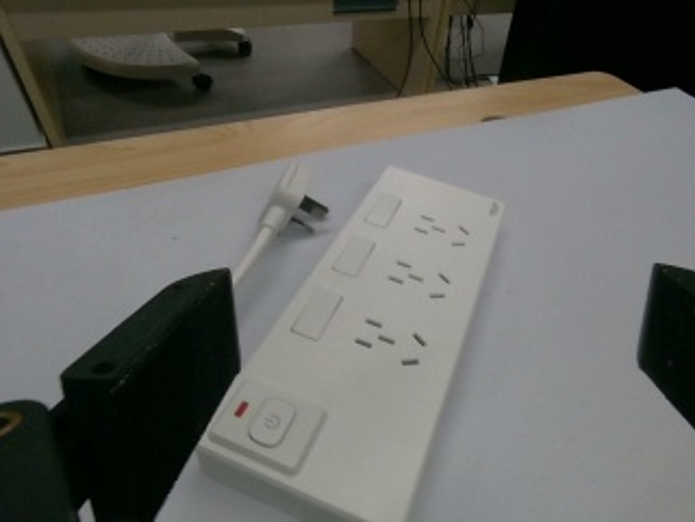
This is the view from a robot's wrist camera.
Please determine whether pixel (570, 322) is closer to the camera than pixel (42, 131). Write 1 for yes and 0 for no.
1
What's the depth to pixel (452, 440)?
21.4 centimeters.
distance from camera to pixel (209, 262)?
28.4 centimeters.
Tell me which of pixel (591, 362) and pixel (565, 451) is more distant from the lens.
Pixel (591, 362).
